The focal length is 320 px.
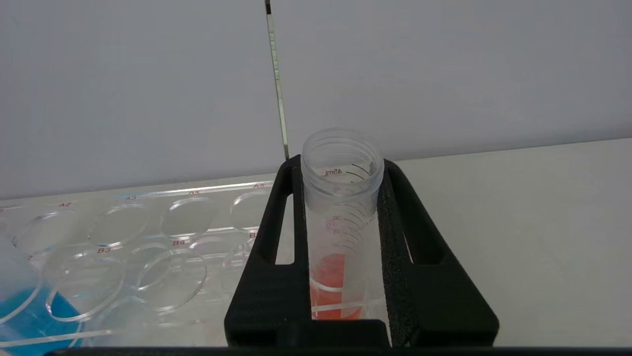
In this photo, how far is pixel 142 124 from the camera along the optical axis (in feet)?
0.882

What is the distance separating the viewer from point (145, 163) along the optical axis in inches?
11.61

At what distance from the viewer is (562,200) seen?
0.897ft

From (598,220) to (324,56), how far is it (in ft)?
0.843

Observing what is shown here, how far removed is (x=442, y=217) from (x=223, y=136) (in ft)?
0.663

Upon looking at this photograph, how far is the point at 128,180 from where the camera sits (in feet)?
1.002

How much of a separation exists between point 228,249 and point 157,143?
0.397 ft

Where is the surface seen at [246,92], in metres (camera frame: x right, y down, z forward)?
(-0.054, -0.068, 0.261)

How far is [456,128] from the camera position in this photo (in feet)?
1.017

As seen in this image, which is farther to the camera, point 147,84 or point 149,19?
point 147,84

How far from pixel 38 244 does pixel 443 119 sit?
375 mm

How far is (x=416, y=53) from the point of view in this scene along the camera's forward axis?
257 mm

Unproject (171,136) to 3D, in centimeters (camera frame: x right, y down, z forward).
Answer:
(-12.4, -3.4, 28.0)

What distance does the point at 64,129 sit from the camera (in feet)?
0.866

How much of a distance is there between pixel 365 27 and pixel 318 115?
81mm

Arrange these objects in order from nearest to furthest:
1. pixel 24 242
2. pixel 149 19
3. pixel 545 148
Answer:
1. pixel 149 19
2. pixel 24 242
3. pixel 545 148

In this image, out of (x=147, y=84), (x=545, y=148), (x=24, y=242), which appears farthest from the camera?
(x=545, y=148)

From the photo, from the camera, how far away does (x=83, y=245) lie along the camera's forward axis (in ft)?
0.844

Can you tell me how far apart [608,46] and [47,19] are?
43.5cm

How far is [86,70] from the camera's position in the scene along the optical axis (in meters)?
0.236

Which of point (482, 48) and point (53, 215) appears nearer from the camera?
point (482, 48)

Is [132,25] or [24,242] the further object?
[24,242]

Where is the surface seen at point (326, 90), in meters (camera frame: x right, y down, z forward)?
(0.011, -0.071, 0.268)
